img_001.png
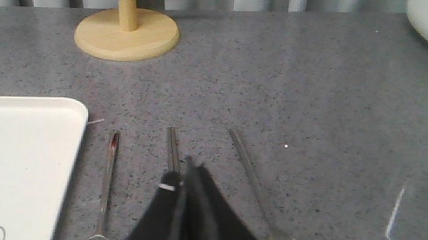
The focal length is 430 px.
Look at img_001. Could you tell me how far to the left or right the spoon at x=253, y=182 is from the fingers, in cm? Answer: Right by 6.0 cm
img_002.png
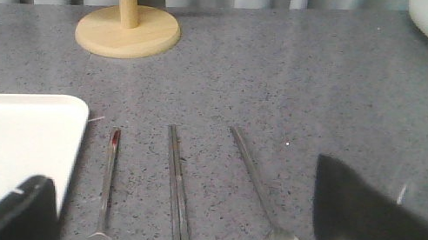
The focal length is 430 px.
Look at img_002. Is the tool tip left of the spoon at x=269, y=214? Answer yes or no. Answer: Yes
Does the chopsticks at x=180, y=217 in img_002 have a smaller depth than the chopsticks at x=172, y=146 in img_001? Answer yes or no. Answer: Yes
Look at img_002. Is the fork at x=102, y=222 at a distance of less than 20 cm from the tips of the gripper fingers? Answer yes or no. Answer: No
